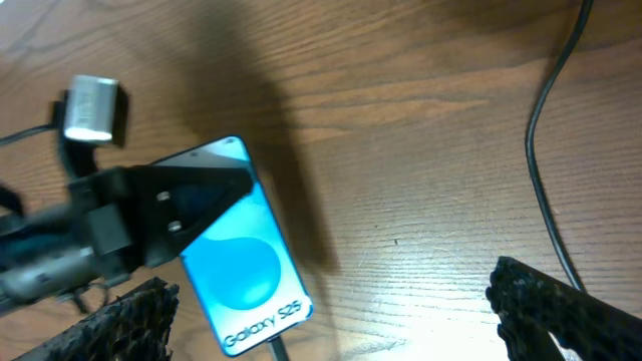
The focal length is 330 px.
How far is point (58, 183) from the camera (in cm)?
51.0
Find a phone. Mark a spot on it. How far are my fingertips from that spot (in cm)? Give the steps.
Where the fingertips would meet: pixel (317, 298), depth ≈ 9.5 cm
Phone: pixel (255, 300), depth ≈ 24.7 cm
Ahead = object depth - fingertip depth = 24.7 - 9.5 = 15.2 cm
Right of the fingertips ≈ -4.8 cm
Down from the fingertips ≈ 5.8 cm
Total distance = sqrt(ahead^2 + right^2 + down^2) = sqrt(15.2^2 + (-4.8)^2 + 5.8^2) = 17.0 cm
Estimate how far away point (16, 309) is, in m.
0.194
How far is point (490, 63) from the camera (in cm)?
22.5
